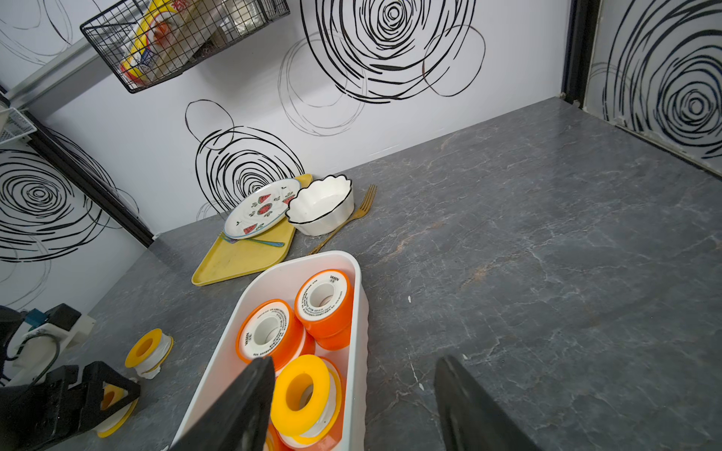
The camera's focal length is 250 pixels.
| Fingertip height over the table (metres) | 0.17 |
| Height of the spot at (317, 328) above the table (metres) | 0.05 |
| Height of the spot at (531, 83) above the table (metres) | 0.03 |
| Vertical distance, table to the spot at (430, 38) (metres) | 0.17 |
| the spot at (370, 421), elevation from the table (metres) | 0.00 |
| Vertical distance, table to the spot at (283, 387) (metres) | 0.05 |
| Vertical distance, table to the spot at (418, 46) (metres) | 0.17 |
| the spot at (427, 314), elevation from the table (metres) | 0.00 |
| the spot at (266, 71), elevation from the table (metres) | 0.24 |
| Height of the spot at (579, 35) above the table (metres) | 0.09 |
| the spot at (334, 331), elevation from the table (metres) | 0.03 |
